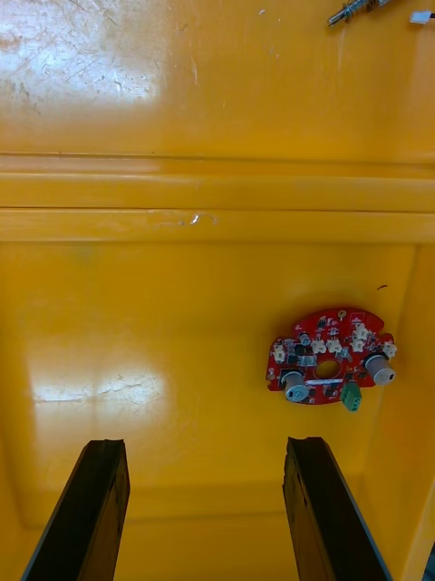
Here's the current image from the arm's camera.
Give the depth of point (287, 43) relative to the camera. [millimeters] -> Point (287, 43) sits about 193 millimetres away.
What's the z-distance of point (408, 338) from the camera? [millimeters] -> Somewhere near 255 millimetres.
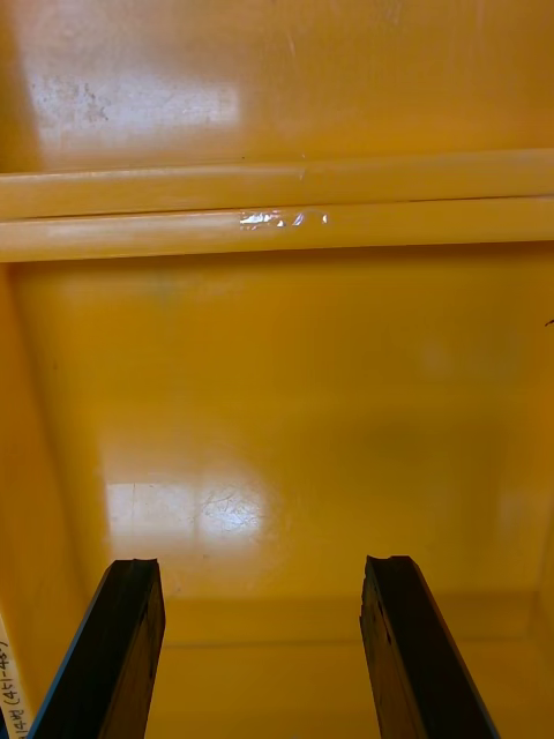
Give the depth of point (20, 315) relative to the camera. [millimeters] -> Point (20, 315) sits about 237 millimetres away.
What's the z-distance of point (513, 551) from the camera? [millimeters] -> Somewhere near 282 millimetres.
